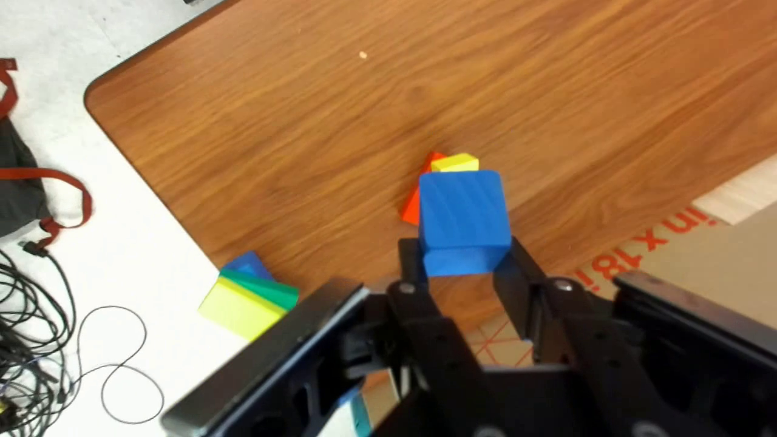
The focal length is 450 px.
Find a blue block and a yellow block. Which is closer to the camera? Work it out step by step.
Blue block: pixel (465, 235), depth ≈ 16.0 cm
Yellow block: pixel (233, 307), depth ≈ 30.8 cm
Depths: 16.0 < 30.8
Closer to the camera: blue block
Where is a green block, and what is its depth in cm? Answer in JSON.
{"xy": [279, 293], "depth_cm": 32.5}
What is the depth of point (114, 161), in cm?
97.3
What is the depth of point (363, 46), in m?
0.326
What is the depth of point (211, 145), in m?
0.329
